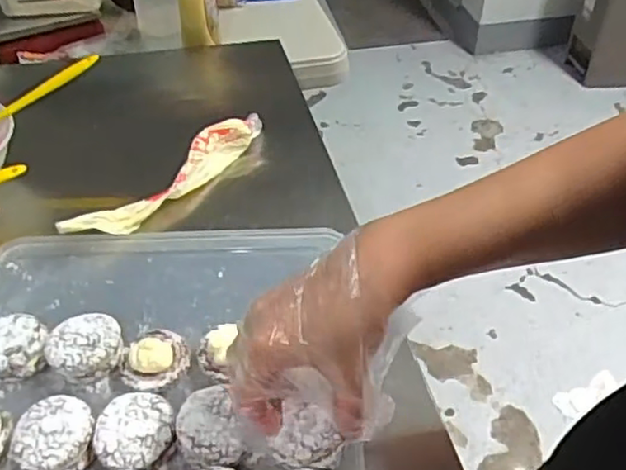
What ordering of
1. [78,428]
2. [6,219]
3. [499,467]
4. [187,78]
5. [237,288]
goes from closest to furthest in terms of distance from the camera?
1. [78,428]
2. [237,288]
3. [6,219]
4. [187,78]
5. [499,467]

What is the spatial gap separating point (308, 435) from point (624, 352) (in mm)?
1205

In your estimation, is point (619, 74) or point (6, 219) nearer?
point (6, 219)

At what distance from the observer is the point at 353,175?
1.860 m

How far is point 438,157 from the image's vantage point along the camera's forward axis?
1.938 meters

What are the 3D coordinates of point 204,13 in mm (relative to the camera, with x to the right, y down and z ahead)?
(-137, -284, 832)

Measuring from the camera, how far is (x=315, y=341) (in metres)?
0.354

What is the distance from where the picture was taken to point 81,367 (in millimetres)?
456

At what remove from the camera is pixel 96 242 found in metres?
0.568

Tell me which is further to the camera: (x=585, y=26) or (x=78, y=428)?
(x=585, y=26)

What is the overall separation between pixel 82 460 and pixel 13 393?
8.9 centimetres

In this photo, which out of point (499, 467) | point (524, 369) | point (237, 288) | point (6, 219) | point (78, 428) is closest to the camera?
point (78, 428)

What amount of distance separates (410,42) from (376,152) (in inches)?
27.77

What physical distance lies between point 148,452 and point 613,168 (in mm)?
321

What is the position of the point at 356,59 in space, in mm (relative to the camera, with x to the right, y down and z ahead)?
(158, -622, 2285)

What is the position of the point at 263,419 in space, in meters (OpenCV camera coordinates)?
(-0.028, 0.108, 0.385)

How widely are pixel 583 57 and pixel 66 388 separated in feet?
7.108

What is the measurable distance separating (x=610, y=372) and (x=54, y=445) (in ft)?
4.125

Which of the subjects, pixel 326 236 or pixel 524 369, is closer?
pixel 326 236

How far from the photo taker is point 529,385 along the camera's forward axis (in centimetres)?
136.8

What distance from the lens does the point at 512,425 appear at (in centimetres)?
128.9

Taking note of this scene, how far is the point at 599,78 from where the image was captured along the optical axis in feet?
6.946

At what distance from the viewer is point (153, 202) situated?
1.928 feet
